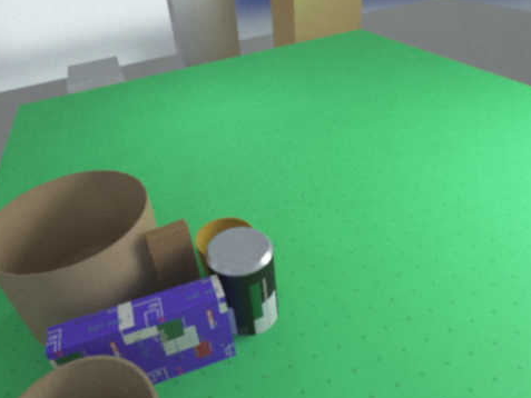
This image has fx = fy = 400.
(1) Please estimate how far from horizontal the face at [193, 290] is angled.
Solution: around 0°
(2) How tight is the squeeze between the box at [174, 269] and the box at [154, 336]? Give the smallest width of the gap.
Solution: around 59 millimeters
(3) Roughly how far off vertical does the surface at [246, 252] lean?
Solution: around 90°
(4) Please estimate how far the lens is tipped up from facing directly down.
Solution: around 53°
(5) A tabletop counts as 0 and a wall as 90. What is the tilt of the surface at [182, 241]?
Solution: around 90°
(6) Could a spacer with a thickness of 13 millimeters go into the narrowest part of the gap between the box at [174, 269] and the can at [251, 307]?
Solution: yes
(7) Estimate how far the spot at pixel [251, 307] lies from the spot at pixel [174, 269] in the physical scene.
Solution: around 105 millimeters
